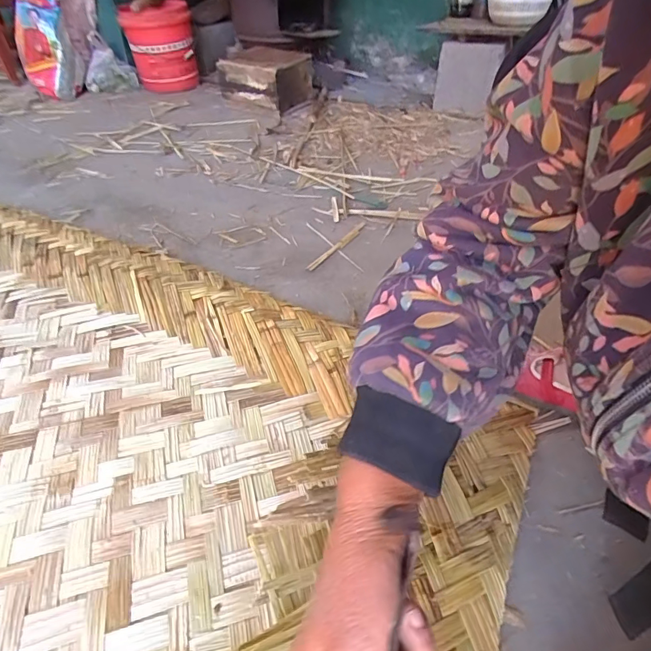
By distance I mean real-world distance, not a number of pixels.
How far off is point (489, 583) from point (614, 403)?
274mm

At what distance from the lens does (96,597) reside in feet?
1.329

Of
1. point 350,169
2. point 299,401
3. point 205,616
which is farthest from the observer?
point 350,169

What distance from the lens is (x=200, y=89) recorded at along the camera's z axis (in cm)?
157.6

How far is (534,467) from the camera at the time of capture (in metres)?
0.504

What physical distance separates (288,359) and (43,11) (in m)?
1.632

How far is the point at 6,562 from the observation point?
428 mm

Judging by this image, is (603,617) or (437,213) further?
(603,617)

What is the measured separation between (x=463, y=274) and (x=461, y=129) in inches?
44.38

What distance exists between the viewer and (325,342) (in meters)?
0.639

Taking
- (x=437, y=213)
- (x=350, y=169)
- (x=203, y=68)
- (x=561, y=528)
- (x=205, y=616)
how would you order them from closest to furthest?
(x=437, y=213)
(x=205, y=616)
(x=561, y=528)
(x=350, y=169)
(x=203, y=68)

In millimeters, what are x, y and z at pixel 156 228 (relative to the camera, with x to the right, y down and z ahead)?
(-354, -203, 927)

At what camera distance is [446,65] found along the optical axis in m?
1.285

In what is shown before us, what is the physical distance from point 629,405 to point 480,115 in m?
1.343

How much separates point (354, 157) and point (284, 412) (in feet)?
2.720

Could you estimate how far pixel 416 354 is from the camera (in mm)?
267

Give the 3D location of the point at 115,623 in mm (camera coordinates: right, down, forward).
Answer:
(-184, 262, 388)

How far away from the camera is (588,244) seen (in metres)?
0.249

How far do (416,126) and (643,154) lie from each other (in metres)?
1.198

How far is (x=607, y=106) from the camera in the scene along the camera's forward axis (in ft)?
0.621

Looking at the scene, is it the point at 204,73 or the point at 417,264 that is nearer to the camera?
the point at 417,264

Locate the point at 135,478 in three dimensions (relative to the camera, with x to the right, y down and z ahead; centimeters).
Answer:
(-21.1, 17.0, 49.1)

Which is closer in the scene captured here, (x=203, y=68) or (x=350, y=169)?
(x=350, y=169)
